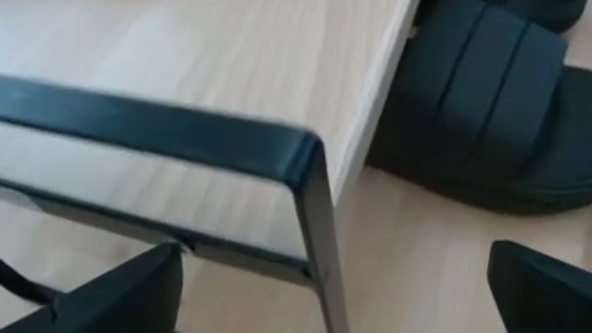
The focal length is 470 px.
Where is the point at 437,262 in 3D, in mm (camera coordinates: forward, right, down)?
(248, 74, 50)

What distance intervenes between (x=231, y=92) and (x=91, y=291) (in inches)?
2.90

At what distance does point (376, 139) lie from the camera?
272 mm

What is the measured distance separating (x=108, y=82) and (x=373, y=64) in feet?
0.268

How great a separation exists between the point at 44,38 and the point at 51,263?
163mm

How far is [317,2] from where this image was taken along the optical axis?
0.513ft

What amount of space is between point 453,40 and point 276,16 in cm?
14.3

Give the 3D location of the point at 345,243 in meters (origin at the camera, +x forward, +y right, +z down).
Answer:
(0.262, 0.027, 0.042)

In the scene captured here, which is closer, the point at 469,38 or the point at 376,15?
the point at 376,15

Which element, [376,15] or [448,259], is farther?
[448,259]

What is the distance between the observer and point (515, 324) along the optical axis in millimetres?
95

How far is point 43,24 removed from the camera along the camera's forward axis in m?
0.173

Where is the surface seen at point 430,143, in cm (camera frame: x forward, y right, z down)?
(25.7, 7.2, -1.2)

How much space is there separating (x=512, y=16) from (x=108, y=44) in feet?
0.736

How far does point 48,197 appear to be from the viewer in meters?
0.128

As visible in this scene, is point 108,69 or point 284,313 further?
point 284,313

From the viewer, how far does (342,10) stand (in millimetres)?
152

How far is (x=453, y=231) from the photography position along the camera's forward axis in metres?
0.258

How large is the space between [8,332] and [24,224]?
0.894 feet

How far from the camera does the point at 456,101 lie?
0.250 metres

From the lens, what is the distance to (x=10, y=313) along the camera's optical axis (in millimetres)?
262
